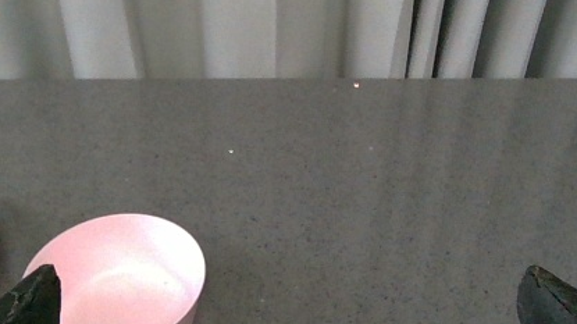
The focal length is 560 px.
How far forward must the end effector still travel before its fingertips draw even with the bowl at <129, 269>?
9.6 inches
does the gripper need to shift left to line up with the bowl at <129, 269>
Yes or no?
yes
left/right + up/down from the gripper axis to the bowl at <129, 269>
left by 3.7 inches / down by 8.4 inches
